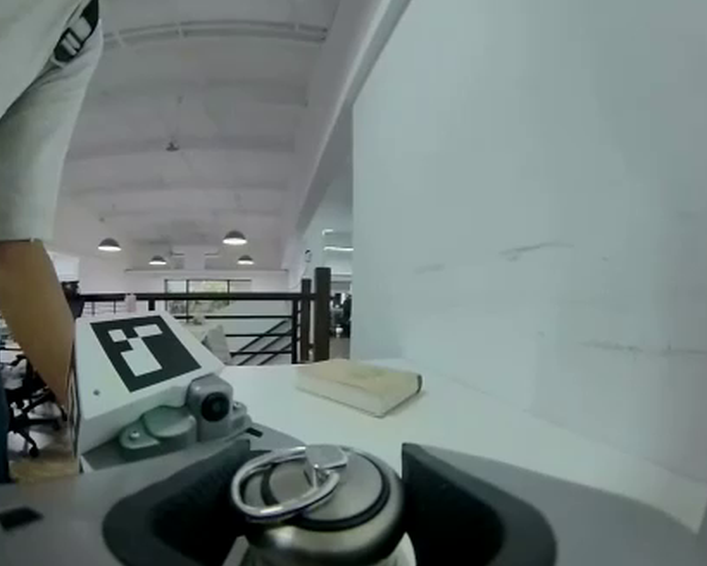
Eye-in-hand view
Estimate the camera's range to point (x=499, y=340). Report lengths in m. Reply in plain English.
The distance from the camera to point (x=499, y=340) is 0.50 m.
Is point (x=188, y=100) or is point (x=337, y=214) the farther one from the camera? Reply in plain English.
From the camera's viewpoint, the farther of point (x=188, y=100) and point (x=337, y=214) is point (x=337, y=214).
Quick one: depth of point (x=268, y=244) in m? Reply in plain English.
Measured from the camera, point (x=268, y=244) is 5.52 m away.
